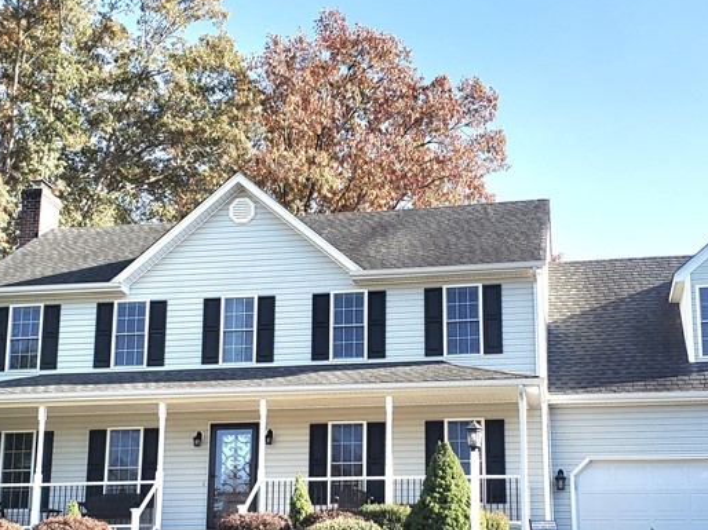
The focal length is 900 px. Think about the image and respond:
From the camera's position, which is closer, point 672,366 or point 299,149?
point 672,366

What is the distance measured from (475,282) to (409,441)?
353 cm

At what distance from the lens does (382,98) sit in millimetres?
33003

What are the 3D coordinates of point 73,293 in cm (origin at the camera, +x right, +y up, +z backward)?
(-617, -66, -1991)

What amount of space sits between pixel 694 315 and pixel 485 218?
16.6 ft

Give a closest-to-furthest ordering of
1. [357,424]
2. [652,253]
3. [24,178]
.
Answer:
[357,424] < [652,253] < [24,178]

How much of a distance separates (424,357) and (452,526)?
5671 millimetres

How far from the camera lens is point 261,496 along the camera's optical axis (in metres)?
16.6

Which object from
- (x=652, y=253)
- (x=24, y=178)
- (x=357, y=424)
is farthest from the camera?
(x=24, y=178)

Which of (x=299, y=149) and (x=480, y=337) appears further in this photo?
(x=299, y=149)

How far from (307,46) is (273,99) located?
8.08 ft

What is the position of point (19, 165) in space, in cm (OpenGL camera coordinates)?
(-1120, 327, -3083)

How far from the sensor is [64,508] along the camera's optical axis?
1795 centimetres

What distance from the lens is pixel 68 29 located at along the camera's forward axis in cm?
3156

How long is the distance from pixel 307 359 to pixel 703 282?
27.5 ft

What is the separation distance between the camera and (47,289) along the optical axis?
65.3ft

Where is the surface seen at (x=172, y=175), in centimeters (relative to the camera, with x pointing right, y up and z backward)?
(-638, 310, -3235)

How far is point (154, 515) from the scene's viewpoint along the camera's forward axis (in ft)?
56.0

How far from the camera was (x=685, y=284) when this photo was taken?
18.9 metres

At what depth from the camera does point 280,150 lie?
99.7 ft

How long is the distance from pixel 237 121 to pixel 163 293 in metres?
13.4

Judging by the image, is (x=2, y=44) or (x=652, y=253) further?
(x=2, y=44)

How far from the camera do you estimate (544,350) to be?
60.9ft
